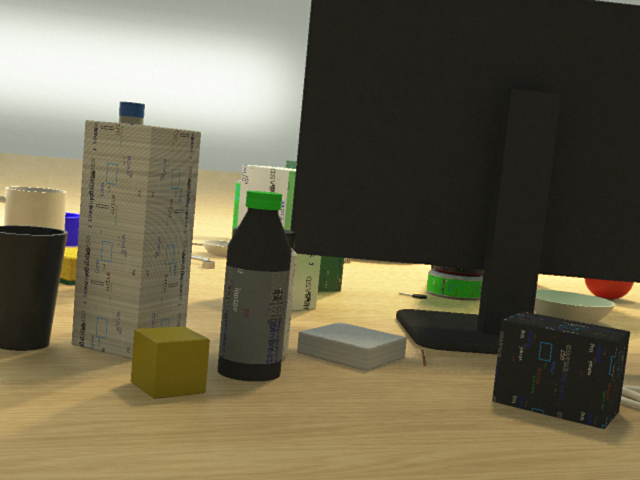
From the camera, how far is the box at <561, 368>? Report lengths in centimeters. Roughly is fine. Don't use digits.
=> Sixty-four centimetres
What is the depth value of the cup at <29, 284>? Report lengths in centimeters. Roughly is fine. Don't use digits.
=> Sixty-eight centimetres
Depth estimate for the cube at <169, 361>, please. Report lengths in centimeters. Roughly is fine. Don't use digits.
=> Sixty centimetres
Please tell me the depth of the monitor at <473, 146> as seen from the camera. Report lengths in centimeters. Roughly is fine. Don't use digits.
=> Eighty-nine centimetres
Which has the larger depth value, the spot at <238, 243> or the spot at <369, 192>?
=> The spot at <369, 192>
